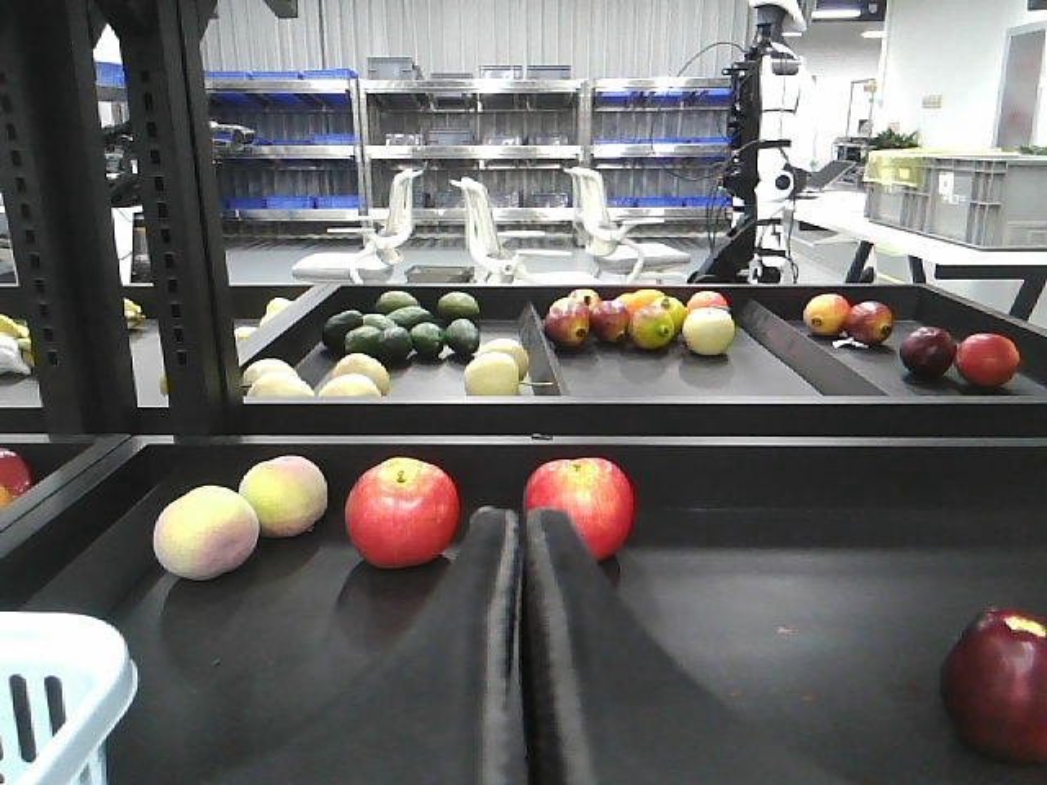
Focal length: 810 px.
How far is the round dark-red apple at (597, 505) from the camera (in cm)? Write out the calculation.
True size ≈ 9.5 cm
Opposite edges: (540, 467), (631, 529)
Size in pixels = √((631 − 540)² + (529 − 467)²) = 110 px
Distance = focal length × true size / size in pixels = 810 × 9.5 / 110 = 70.0 cm
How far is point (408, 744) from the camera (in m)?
0.06
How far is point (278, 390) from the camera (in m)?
0.97
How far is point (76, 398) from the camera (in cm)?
83.8
